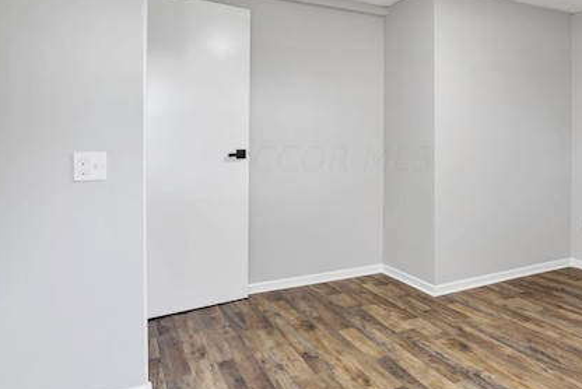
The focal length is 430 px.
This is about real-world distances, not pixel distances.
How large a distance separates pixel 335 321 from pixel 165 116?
1.80 metres

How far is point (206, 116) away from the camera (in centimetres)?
313

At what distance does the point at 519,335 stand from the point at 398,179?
159cm

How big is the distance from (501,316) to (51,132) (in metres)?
2.86

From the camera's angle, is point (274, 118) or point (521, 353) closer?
point (521, 353)

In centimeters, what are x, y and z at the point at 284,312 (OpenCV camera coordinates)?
(-3, 83, 314)

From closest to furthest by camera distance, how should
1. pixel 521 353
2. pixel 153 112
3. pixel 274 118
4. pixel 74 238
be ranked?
pixel 74 238
pixel 521 353
pixel 153 112
pixel 274 118

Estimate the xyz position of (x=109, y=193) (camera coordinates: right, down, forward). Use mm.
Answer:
(-790, -12, 2012)

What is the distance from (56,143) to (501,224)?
331 centimetres

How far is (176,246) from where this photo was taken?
3146 mm

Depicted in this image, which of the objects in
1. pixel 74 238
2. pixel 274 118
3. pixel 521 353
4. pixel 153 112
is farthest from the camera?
pixel 274 118

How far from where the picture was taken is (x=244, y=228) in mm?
3359

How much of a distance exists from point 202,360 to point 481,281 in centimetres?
233

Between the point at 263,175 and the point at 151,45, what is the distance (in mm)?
1262

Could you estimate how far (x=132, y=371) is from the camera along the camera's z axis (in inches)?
83.7

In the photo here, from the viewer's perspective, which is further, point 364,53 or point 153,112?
point 364,53

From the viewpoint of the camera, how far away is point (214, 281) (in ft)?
10.8

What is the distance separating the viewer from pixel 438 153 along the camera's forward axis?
3.27 metres

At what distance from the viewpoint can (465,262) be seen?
136 inches

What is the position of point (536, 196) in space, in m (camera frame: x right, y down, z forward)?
(2.27, 0.02, 3.73)

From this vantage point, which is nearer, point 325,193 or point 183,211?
point 183,211

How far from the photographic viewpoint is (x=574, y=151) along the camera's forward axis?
12.6 ft

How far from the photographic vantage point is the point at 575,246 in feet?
12.9
